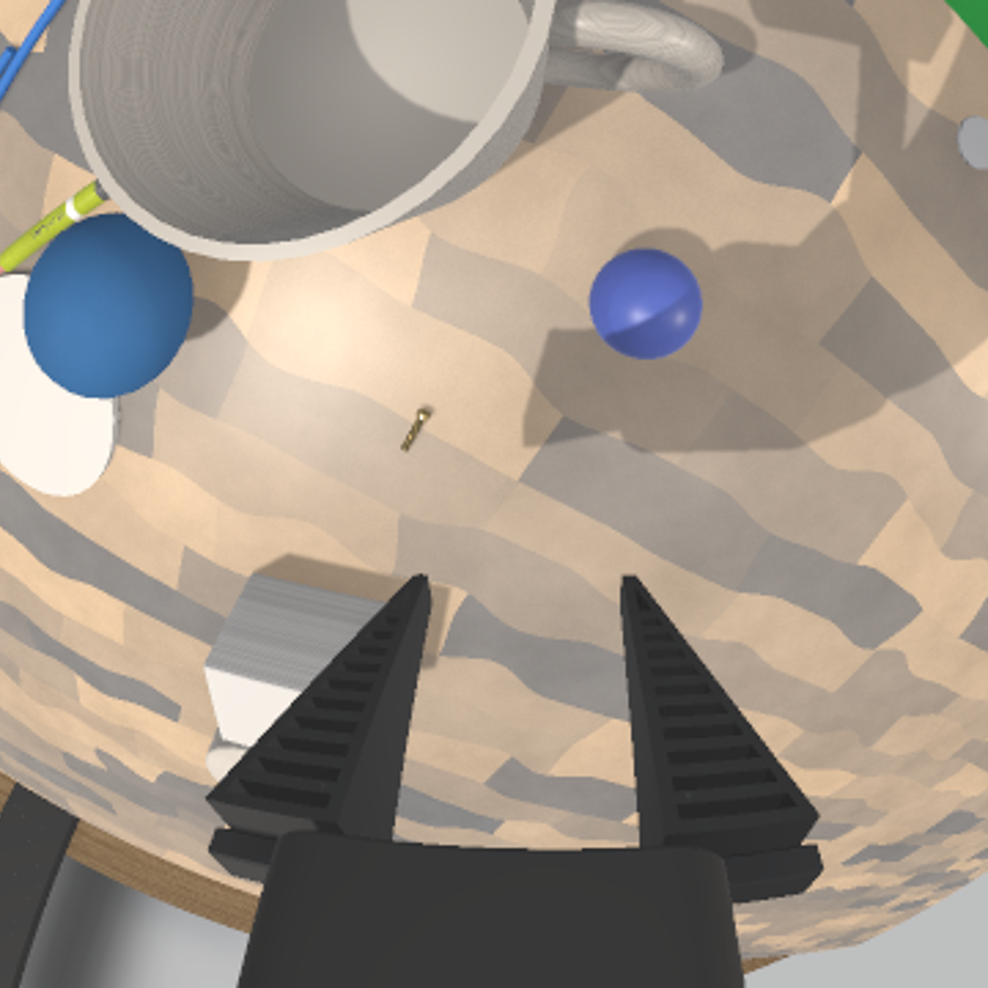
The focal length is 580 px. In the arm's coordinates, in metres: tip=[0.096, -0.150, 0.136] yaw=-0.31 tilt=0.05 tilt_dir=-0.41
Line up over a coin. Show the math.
Coin: pixel (978, 141)
Where the gripper would land: (524, 469)
Gap right in the image ≈ 0.158 m
Gap up in the image ≈ 0.129 m
Image right, in the arm's axes = (cos(yaw), sin(yaw)) = (cos(-0.31), sin(-0.31)) = (0.952, -0.305)
Image up, in the arm's axes = (-sin(yaw), cos(yaw)) = (0.305, 0.952)
Move = gap right × image right + gap up × image up = 0.158 × (0.952, -0.305) + 0.129 × (0.305, 0.952) = (0.190, 0.075) m
New position = tip + move = (0.096, -0.150) + (0.190, 0.075) = (0.286, -0.075) m
Distance to move = √(0.190² + 0.075²) = 0.204 m
Lined up before the move (within 0.02 m)? 0.204 ≥ 0.02, so no
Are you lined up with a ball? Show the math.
Ball: pixel (646, 303)
Where the gripper would land: (524, 469)
Gap right in the image ≈ 0.034 m
Gap up in the image ≈ 0.064 m
Image right, in the arm's axes = (cos(yaw), sin(yaw)) = (cos(-0.31), sin(-0.31)) = (0.952, -0.305)
Image up, in the arm's axes = (-sin(yaw), cos(yaw)) = (0.305, 0.952)
Move = gap right × image right + gap up × image up = 0.034 × (0.952, -0.305) + 0.064 × (0.305, 0.952) = (0.052, 0.051) m
New position = tip + move = (0.096, -0.150) + (0.052, 0.051) = (0.148, -0.099) m
Distance to move = √(0.052² + 0.051²) = 0.073 m
Lined up (within 0.02 m)? 0.073 ≥ 0.02, so no
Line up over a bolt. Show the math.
Bolt: pixel (415, 429)
Where the gripper would land: (524, 469)
Gap right in the image ≈ -0.035 m
Gap up in the image ≈ 0.018 m
Image right, in the arm's axes = (cos(yaw), sin(yaw)) = (cos(-0.31), sin(-0.31)) = (0.952, -0.305)
Image up, in the arm's axes = (-sin(yaw), cos(yaw)) = (0.305, 0.952)
Move = gap right × image right + gap up × image up = -0.035 × (0.952, -0.305) + 0.018 × (0.305, 0.952) = (-0.028, 0.028) m
New position = tip + move = (0.096, -0.150) + (-0.028, 0.028) = (0.068, -0.122) m
Distance to move = √((-0.028)² + 0.028²) = 0.040 m
Lined up before the move (within 0.02 m)? 0.040 ≥ 0.02, so no
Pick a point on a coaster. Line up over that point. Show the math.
Coaster: pixel (26, 404)
Where the gripper would land: (524, 469)
Gap right in the image ≈ -0.209 m
Gap up in the image ≈ 0.042 m
Image right, in the arm's axes = (cos(yaw), sin(yaw)) = (cos(-0.31), sin(-0.31)) = (0.952, -0.305)
Image up, in the arm's axes = (-sin(yaw), cos(yaw)) = (0.305, 0.952)
Move = gap right × image right + gap up × image up = -0.209 × (0.952, -0.305) + 0.042 × (0.305, 0.952) = (-0.186, 0.104) m
New position = tip + move = (0.096, -0.150) + (-0.186, 0.104) = (-0.090, -0.046) m
Distance to move = √((-0.186)² + 0.104²) = 0.213 m
Lined up before the move (within 0.02 m)? 0.213 ≥ 0.02, so no
